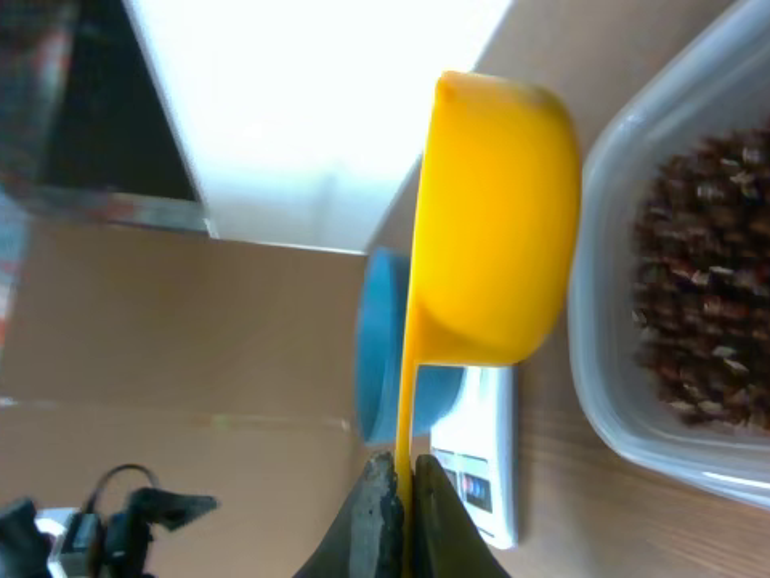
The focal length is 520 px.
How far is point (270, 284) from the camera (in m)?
1.235
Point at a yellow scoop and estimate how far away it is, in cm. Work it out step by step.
Location: (499, 182)
Opposite edges: (410, 293), (559, 311)
Size in the image = sqrt((559 - 410)^2 + (311 - 293)^2) = 150 px
Real size: about 3.0 cm
Distance from the camera = focal length * real size / size in the image = 520 * 3.0 / 150 = 10.4 cm
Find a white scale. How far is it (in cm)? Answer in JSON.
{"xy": [474, 432], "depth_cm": 41.2}
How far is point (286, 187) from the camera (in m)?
0.958
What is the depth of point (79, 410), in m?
1.074
